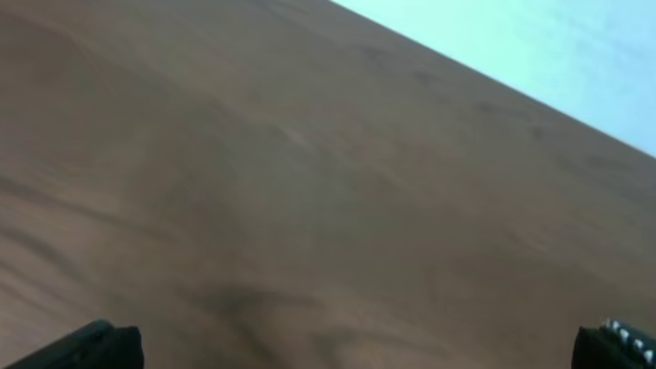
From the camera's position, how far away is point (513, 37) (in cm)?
75.2

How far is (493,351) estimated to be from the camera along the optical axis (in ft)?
1.482

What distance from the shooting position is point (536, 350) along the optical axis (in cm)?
46.8

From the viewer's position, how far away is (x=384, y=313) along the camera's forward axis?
1.460 feet

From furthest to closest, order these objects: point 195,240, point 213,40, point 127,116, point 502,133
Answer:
point 502,133, point 213,40, point 127,116, point 195,240

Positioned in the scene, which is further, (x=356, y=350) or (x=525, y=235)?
(x=525, y=235)

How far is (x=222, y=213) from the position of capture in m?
0.464

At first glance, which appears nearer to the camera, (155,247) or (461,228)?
(155,247)

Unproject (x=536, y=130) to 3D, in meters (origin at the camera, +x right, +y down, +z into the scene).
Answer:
(0.329, -0.086, 0.741)

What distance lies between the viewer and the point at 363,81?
679 millimetres

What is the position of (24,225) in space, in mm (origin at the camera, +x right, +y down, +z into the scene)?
(-240, 32, 399)

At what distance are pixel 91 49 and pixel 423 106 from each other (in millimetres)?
423

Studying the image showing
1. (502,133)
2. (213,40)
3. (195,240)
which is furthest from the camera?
(502,133)

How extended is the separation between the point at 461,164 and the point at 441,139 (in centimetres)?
4.8

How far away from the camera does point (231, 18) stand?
0.679 metres

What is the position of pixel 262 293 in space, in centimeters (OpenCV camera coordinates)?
(-5.5, 9.4, 42.1)

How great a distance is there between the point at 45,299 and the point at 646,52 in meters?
0.830

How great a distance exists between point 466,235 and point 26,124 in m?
0.458

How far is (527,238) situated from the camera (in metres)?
0.571

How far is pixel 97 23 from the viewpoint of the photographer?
1.928 ft

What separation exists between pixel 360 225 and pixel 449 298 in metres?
0.116

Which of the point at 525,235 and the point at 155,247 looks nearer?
the point at 155,247

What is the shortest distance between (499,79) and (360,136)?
0.346m
